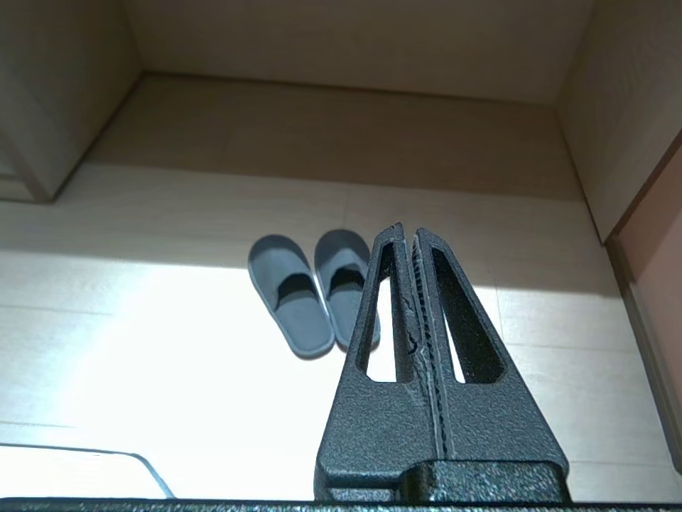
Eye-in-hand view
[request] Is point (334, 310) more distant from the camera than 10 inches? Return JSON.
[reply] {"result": true}
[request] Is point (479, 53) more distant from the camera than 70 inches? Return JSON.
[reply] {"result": false}
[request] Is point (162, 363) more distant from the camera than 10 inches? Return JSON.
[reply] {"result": true}
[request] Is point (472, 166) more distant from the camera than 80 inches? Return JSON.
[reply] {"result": false}
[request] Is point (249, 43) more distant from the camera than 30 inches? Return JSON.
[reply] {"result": true}
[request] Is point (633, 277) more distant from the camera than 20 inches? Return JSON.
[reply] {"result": true}
